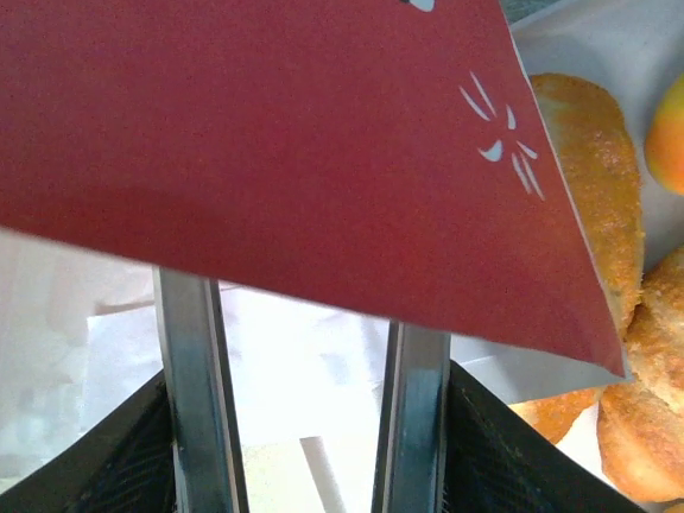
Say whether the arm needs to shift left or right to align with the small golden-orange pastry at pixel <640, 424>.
right

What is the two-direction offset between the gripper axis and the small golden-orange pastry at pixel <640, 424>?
right 4.3 in; down 2.2 in

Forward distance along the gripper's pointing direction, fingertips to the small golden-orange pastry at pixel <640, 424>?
1.4 in

